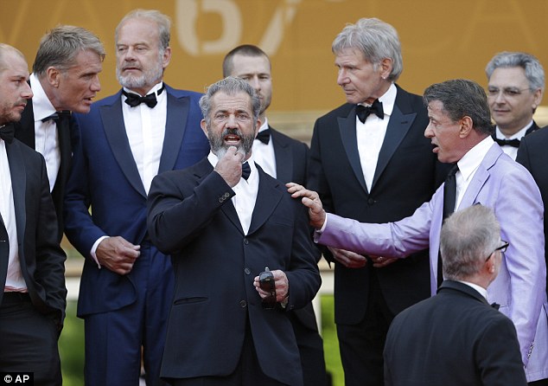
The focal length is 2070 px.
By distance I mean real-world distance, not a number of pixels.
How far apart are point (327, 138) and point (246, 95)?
6.30ft

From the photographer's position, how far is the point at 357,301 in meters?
10.4

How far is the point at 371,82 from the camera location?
1060cm

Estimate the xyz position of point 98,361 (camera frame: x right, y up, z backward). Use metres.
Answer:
(-0.86, -0.82, -10.14)

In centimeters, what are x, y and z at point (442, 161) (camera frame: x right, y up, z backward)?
(75, 14, -927)

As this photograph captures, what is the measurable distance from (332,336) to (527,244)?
5434mm

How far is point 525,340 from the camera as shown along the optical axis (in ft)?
26.9

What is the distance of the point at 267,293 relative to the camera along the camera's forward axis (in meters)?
8.27

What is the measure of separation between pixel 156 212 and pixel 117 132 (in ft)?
6.40

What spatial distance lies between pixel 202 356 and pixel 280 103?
686 cm

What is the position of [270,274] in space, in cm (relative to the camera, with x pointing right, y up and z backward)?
(-1, -32, -816)

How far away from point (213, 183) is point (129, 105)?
241 centimetres

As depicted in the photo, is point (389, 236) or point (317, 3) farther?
point (317, 3)

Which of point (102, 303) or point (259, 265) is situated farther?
point (102, 303)

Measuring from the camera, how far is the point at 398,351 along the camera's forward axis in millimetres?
7051

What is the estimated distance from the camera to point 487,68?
42.6ft

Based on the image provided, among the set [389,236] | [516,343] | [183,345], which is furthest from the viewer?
[389,236]

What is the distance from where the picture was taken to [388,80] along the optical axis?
1073 cm

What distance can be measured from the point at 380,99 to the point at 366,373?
1412 mm

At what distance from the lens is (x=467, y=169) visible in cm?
905

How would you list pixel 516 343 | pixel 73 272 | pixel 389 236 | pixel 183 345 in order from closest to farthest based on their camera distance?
pixel 516 343
pixel 183 345
pixel 389 236
pixel 73 272

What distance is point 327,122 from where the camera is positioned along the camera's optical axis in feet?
35.8

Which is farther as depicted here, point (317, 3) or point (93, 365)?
point (317, 3)
